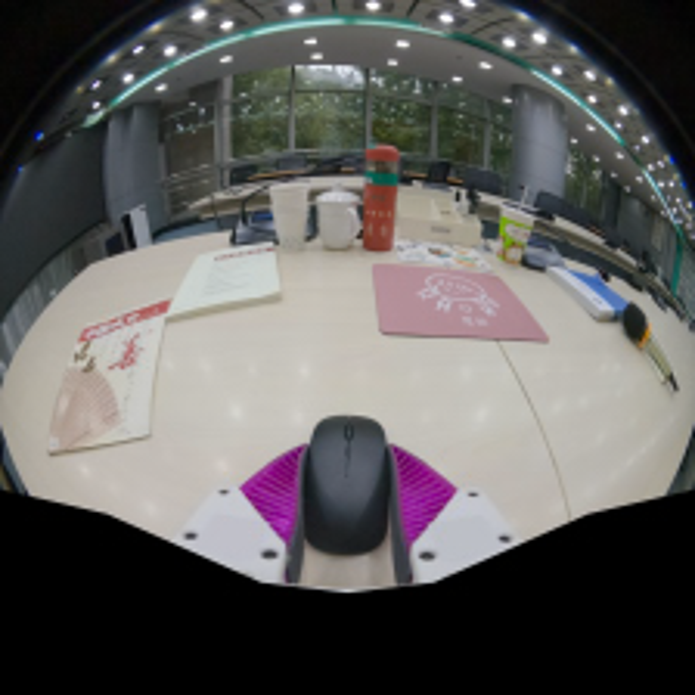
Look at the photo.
Which one is more in the foreground, the spot at pixel (463, 318) or the spot at pixel (224, 389)?
Answer:
The spot at pixel (224, 389) is closer to the camera.
What is the distance between the camera and the spot at pixel (373, 488)? In mm, please.
Answer:
I'd estimate 136 millimeters.
What is the depth value of the spot at pixel (184, 203)? In mm, please.
Answer:
4087 millimeters or so.
From this vantage point, how far off is the spot at pixel (122, 386)? In mm, please.
Answer:
234 millimeters from the camera.
Tell me the distance from the viewpoint to the spot at pixel (550, 401). In mm, please.
Answer:
Close to 235 millimeters.
How far does the spot at pixel (327, 494) lie from the point of view of this shot? In mm, please.
Answer:
131 millimeters, roughly.
